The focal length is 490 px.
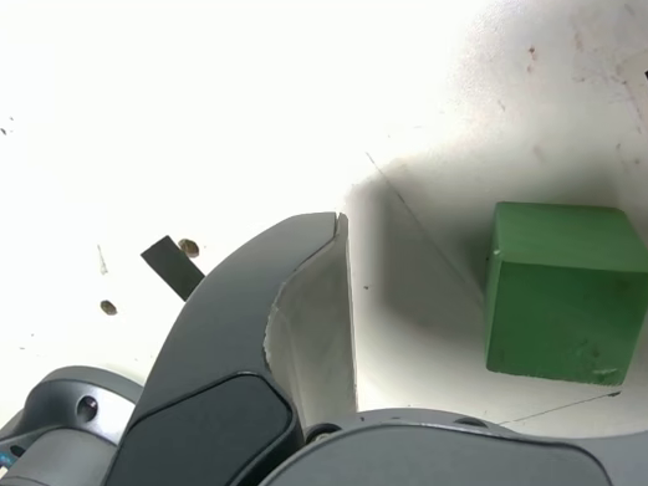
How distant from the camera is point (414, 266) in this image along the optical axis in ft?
0.597

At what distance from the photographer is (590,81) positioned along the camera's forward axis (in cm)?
13.8

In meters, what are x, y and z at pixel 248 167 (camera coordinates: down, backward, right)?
(-0.028, -0.180, -0.028)

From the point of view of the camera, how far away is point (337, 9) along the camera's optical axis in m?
0.147

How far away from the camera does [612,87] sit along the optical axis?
0.449 feet

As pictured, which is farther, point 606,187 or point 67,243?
point 67,243

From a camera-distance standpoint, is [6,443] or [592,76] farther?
[6,443]

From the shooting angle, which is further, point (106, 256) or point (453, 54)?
point (106, 256)

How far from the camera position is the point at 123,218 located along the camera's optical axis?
0.207 metres

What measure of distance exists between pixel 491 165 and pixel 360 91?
4.9 centimetres

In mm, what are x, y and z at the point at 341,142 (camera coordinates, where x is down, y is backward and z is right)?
(-34, -166, 6)

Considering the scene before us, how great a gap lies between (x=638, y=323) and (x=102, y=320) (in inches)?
8.95

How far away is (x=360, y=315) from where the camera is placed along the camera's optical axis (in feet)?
0.654

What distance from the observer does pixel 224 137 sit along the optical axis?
17.7 centimetres

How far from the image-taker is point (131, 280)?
22.4 cm

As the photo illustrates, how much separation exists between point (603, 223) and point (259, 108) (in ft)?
0.382

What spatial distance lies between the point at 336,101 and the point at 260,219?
2.18 inches

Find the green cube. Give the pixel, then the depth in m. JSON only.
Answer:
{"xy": [565, 293], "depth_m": 0.127}
